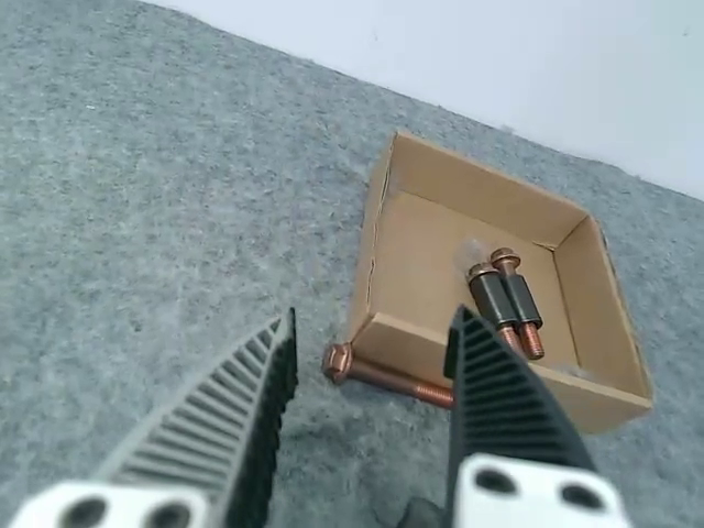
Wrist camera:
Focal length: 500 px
Prompt: How far does the camera sit from point x=67, y=296?
Options: 218 mm | 373 mm
Response: 218 mm

Prompt: dist the loose bolt at x=385, y=374 to the box at x=424, y=265?
Options: 186 mm | 96 mm | 26 mm | 50 mm
Response: 96 mm

Prompt: If you measured straight from point x=22, y=256 to point x=613, y=449 with a ruler, what would you get?
Options: 306 mm | 468 mm
Response: 306 mm

Prompt: please estimate depth for the loose bolt at x=385, y=374
Options: 40 mm | 235 mm | 130 mm | 72 mm
Response: 235 mm

Prompt: Estimate depth: point x=279, y=308.
Options: 252 mm | 150 mm
Response: 252 mm

